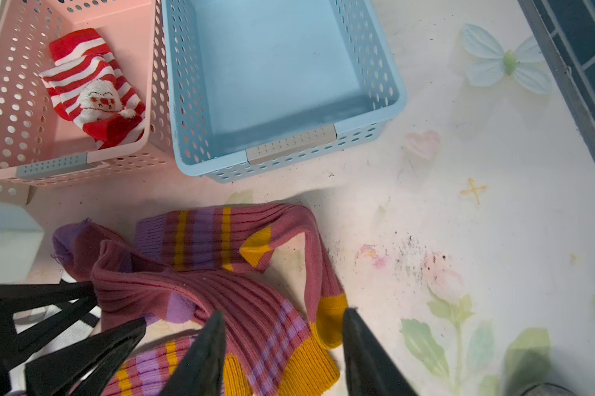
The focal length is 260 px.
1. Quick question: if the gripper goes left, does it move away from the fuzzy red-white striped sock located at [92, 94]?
no
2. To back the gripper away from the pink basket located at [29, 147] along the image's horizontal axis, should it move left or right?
right
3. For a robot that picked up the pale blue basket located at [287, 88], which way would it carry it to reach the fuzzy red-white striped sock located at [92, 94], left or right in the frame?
left
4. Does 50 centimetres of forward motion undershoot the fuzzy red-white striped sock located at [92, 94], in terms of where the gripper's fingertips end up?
no
